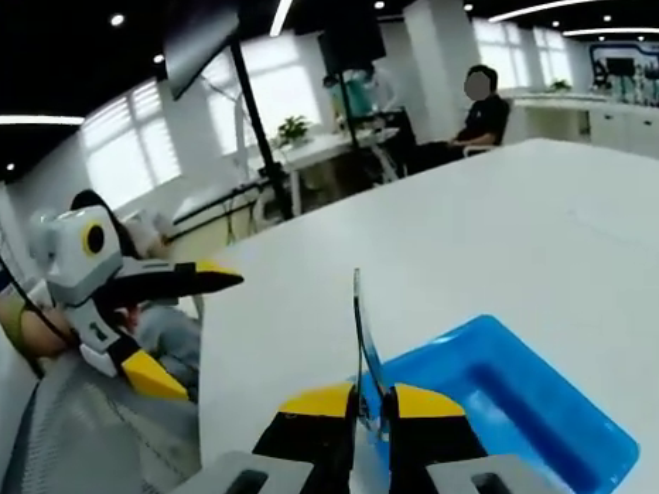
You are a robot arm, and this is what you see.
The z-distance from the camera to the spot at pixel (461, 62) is 3153 mm.
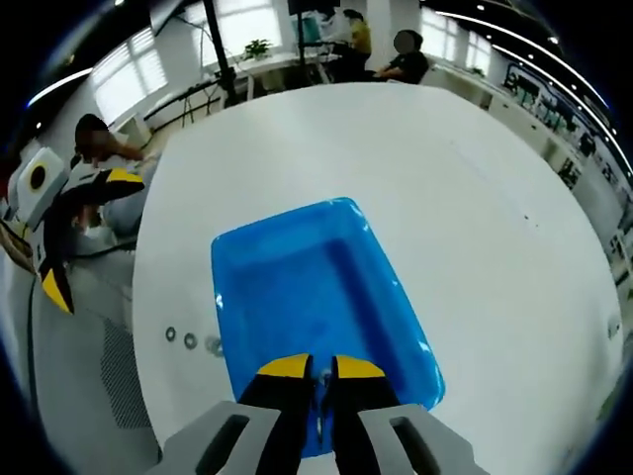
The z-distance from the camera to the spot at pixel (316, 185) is 255 mm.
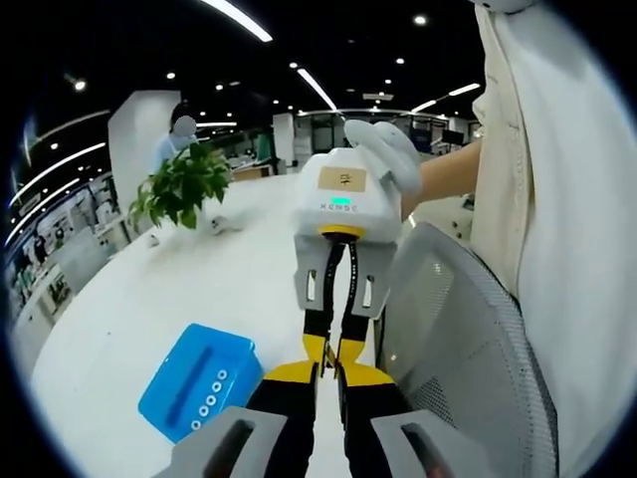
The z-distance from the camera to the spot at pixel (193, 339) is 247 mm.
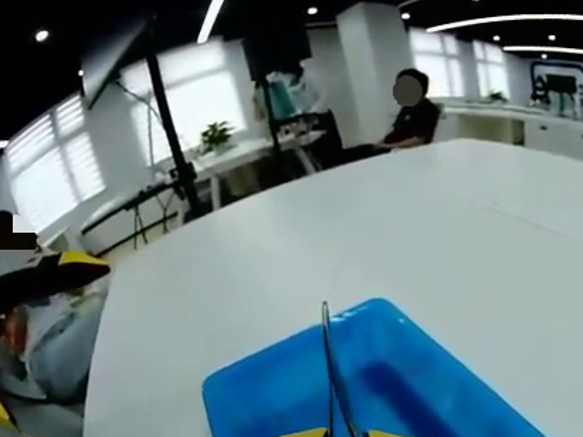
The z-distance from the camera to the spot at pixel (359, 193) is 555 mm.
